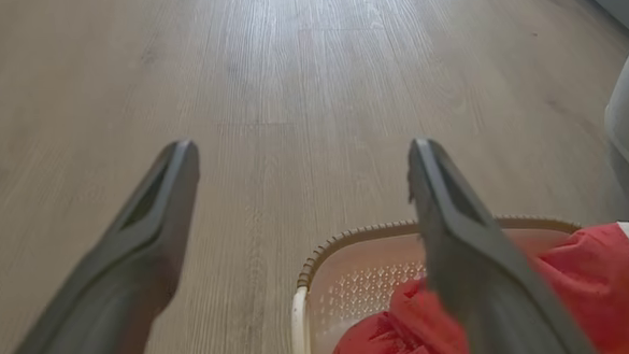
The distance between the camera and the basket located at (342, 280) comes out to 50.0 cm.
Comparing pixel (601, 53) and pixel (296, 171), the smaller distance from the camera belongs to pixel (296, 171).
The depth of pixel (387, 91) is 90.4 cm.
The direct distance between pixel (236, 215) and the basket located at (342, 280) works out to 25.0 cm.
The straight-line distance between pixel (296, 171) and pixel (387, 91) is 24.8 cm.
